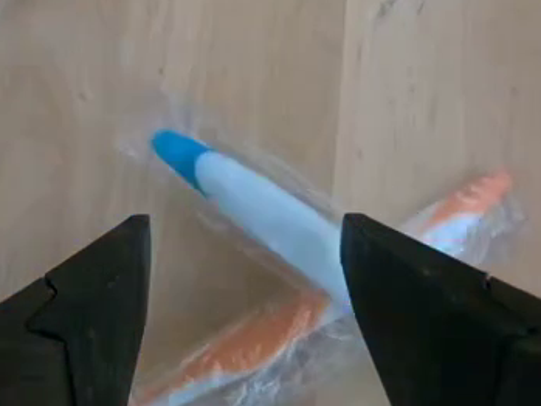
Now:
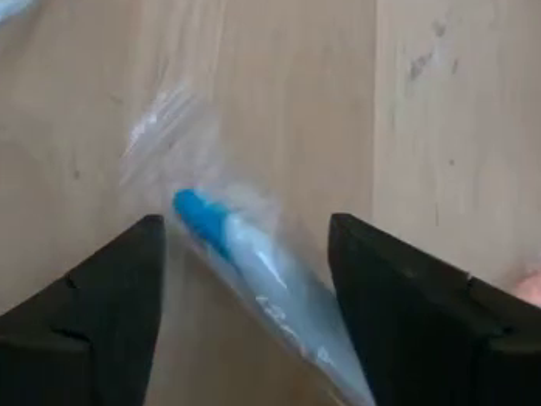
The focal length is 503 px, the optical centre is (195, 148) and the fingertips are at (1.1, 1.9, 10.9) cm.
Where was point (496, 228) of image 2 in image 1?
[450, 145]
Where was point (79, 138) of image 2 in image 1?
[84, 63]
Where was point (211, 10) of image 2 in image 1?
out of view
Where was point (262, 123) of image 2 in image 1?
[241, 55]
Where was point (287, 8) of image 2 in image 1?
out of view
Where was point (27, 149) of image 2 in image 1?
[41, 71]
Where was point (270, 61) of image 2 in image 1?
[250, 1]
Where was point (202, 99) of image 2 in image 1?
[188, 35]
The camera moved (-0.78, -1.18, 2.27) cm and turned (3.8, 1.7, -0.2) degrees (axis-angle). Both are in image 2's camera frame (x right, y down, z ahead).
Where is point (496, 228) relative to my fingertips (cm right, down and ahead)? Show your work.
Match in image 1: (450, 145)
Lens distortion: small
Corrected for the turn = (450, 145) rotated by (-3.8, -1.7, 0.2) degrees = (432, 179)
Parallax in x = 432 - 496 = -64 px
Pixels from centre = 432 - 195 = 237 px
Depth = (focal length * move right - pixels from centre * move ahead) / parallax = (503 * (-0.78) - 237 * 2.27) / (-64) = (-392.34 - 537.99) / (-64) = -930.33 / (-64) = 14.5 cm
Right of the camera = (x - centre x) * depth / focal length = (496 - 195) * 14.5 / 503 = 8.7 cm
Down from the camera = (y - centre y) * depth / focal length = (228 - 148) * 14.5 / 503 = 2.3 cm
From the fingertips = (right, down, depth) - fingertips = (8.7, 2.3, 14.5) - (1.1, 1.9, 10.9) = (7.6, 0.4, 3.6) cm
Is that point where the fingertips would close? no
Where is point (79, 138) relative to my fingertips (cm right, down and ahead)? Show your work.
Match in image 1: (84, 63)
Lens distortion: small
Corrected for the turn = (84, 63) rotated by (-3.8, -1.7, 0.2) degrees = (70, 96)
Parallax in y = 96 - 138 = -42 px
Pixels from centre = 96 - 148 = -52 px
Depth = (focal length * move down - pixels from centre * move ahead) / parallax = (503 * (-1.18) - (-52) * 2.27) / (-42) = (-593.54 - (-118.04)) / (-42) = -475.5 / (-42) = 11.3 cm
Right of the camera = (x - centre x) * depth / focal length = (79 - 195) * 11.3 / 503 = -2.6 cm
Down from the camera = (y - centre y) * depth / focal length = (138 - 148) * 11.3 / 503 = -0.2 cm
From the fingertips = (right, down, depth) - fingertips = (-2.6, -0.2, 11.3) - (1.1, 1.9, 10.9) = (-3.7, -2.1, 0.4) cm
Is that point where the fingertips would close? maybe
